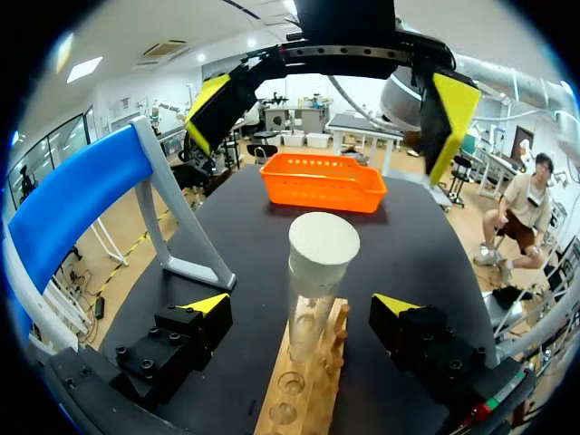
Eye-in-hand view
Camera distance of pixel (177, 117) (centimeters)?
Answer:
189.9
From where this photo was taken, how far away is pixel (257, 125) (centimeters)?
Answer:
387.5
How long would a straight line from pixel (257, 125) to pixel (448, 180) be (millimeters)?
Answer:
4070
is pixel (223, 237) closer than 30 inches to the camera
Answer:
Yep
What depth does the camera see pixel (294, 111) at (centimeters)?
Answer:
373.1
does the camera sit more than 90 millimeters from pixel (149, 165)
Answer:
Yep
